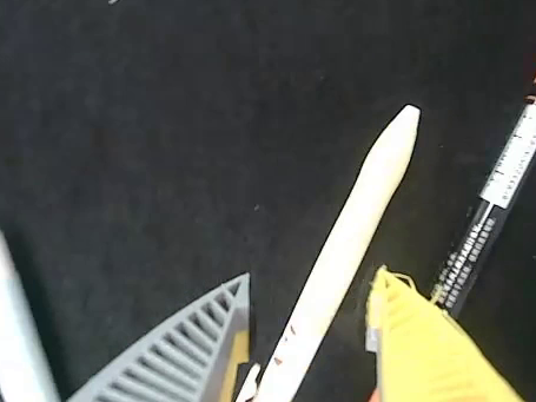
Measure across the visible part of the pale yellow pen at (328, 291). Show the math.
True span ≈ 1.1 cm
Edge pixels: (306, 281), (343, 299)
Apparent span = √((343 − 306)² + (299 − 281)²) = 41 px
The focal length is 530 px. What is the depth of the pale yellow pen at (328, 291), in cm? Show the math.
Depth = focal length × true span / apparent span = 530 × 1.1 / 41 = 14.2 cm
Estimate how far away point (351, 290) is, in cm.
15.6
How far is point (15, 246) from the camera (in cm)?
15.3
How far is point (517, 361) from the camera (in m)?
0.16
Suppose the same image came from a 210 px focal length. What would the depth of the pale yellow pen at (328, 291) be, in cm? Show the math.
Depth = focal length × true span / apparent span = 210 × 1.1 / 41 = 5.6 cm
